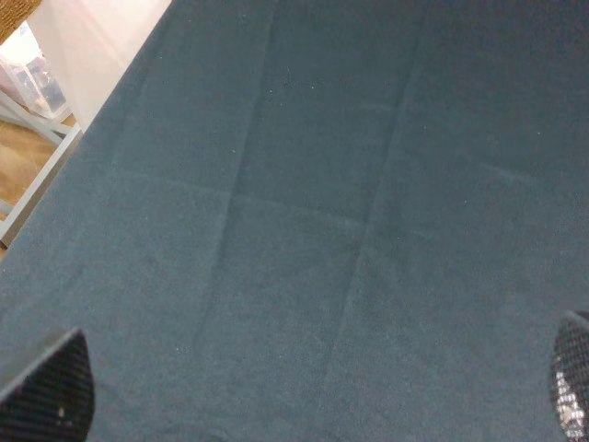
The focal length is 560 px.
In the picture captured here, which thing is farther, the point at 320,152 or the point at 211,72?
the point at 211,72

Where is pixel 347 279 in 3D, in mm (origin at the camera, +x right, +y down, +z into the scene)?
(32, 37, 371)

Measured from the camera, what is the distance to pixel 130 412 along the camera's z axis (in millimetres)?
327

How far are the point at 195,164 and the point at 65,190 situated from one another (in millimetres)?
93

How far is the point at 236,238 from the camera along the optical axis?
385 millimetres

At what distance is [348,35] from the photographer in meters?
0.490

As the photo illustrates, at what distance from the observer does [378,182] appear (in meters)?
0.411

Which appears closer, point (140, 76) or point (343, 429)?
point (343, 429)

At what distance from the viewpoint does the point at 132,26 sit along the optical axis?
85.5 cm

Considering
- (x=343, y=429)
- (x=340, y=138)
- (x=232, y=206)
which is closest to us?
(x=343, y=429)

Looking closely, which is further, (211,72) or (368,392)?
(211,72)

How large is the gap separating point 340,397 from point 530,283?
14.8 centimetres

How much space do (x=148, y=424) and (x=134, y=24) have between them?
69.1 centimetres

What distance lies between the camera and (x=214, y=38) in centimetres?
48.5

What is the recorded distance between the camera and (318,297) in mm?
364

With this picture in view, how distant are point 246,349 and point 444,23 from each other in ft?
1.114

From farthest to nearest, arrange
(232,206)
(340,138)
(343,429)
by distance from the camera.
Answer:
1. (340,138)
2. (232,206)
3. (343,429)

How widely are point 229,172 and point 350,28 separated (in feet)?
0.606

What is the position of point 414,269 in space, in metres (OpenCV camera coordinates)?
(0.077, 0.030, 0.376)

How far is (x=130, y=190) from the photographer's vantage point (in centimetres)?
40.4

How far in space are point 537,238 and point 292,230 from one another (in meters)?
0.170

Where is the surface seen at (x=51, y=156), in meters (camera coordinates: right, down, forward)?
(-0.559, -0.154, 1.272)

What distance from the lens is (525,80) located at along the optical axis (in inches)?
18.32
